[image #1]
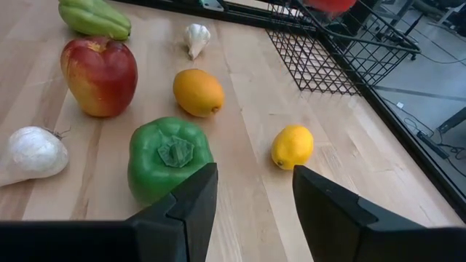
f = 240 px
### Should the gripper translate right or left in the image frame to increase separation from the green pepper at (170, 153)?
Right.

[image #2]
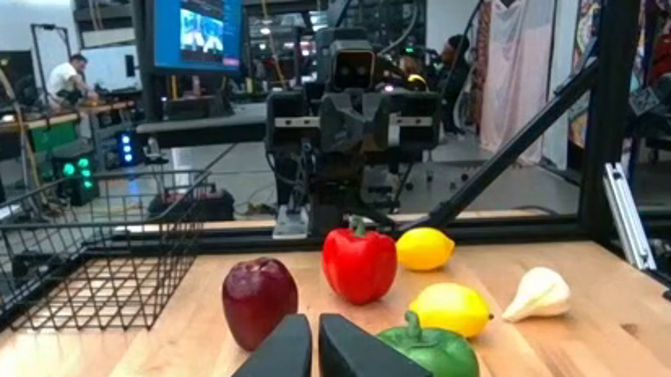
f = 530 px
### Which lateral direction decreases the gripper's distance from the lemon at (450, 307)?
Right.

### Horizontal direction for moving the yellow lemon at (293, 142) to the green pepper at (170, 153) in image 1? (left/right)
Left.

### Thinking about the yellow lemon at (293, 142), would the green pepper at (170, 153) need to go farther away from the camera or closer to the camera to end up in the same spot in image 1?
Farther.

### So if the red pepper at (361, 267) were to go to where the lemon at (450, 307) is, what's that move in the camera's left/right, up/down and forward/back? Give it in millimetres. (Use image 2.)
Right 67 mm, down 35 mm, back 75 mm.

